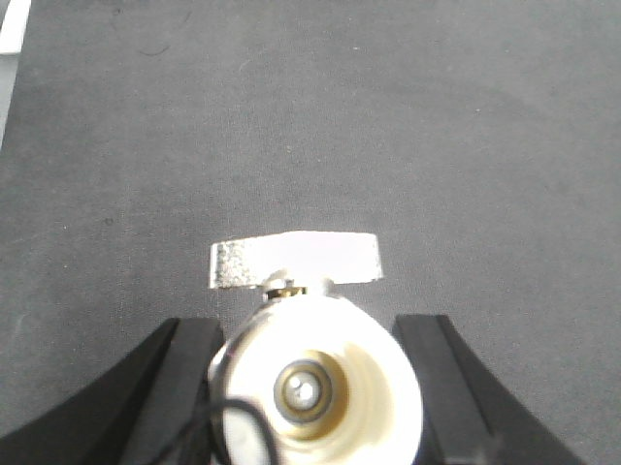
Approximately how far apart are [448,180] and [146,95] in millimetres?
380

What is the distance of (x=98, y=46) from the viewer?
63.7 cm

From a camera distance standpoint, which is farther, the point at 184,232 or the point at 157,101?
the point at 157,101

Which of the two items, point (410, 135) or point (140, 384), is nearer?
point (140, 384)

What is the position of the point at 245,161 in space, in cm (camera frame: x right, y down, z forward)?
(-6.3, -5.8, 55.6)

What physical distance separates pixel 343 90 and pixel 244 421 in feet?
1.819

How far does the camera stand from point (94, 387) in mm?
88

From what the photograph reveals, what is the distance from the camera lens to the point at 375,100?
0.600 metres

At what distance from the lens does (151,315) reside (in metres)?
0.467

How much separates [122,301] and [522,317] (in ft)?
1.286

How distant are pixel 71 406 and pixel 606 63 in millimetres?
742

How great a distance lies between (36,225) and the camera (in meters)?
0.511

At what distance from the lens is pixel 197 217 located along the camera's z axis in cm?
52.0

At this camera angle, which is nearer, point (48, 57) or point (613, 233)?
point (613, 233)

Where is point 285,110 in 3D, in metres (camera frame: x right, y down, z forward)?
(-0.017, -0.124, 0.591)

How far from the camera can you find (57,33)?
0.653 metres

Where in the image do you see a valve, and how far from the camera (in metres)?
(374, 363), 0.092 metres

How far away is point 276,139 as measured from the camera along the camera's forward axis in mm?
570
